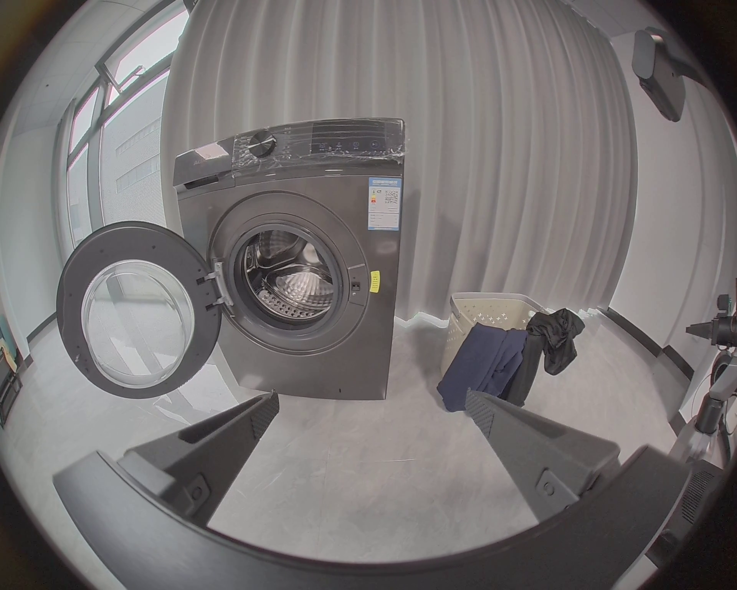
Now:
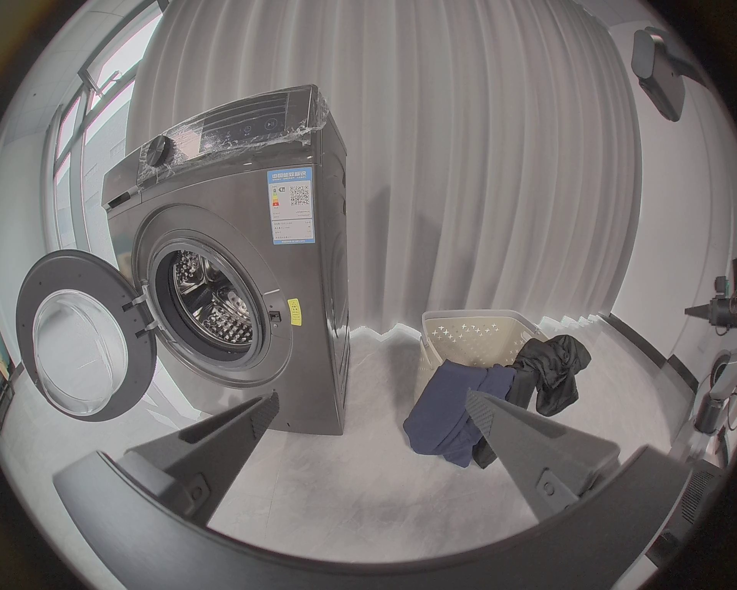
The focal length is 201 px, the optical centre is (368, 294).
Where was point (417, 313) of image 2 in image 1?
[437, 302]
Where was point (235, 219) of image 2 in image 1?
[338, 208]
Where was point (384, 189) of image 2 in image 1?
[414, 193]
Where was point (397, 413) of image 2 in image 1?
[427, 382]
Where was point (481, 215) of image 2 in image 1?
[494, 217]
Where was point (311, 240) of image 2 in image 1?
[396, 228]
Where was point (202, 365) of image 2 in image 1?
[267, 337]
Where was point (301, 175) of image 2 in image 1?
[394, 183]
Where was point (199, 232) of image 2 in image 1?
[299, 217]
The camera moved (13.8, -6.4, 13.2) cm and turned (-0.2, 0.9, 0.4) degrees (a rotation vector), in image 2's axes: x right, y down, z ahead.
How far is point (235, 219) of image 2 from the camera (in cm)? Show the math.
In image 1: (338, 208)
Lens distortion: too large to triangulate
Depth by eye ≈ 26.9 cm
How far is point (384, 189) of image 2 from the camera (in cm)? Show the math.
In image 1: (414, 193)
Lens distortion: too large to triangulate
Depth by eye ≈ 73.8 cm
